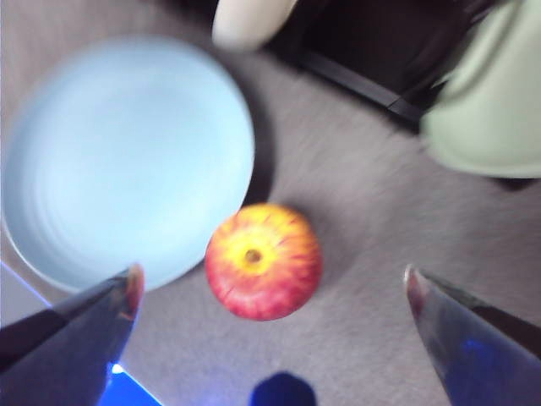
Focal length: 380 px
can u tell if the plate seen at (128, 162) is left or right of gripper
left

How far would my fingertips travel in a straight line to get to the apple in mm? No need to be exact.
92

What depth would a depth sensor at the camera report for the plate in mm? No need to be exact.
307

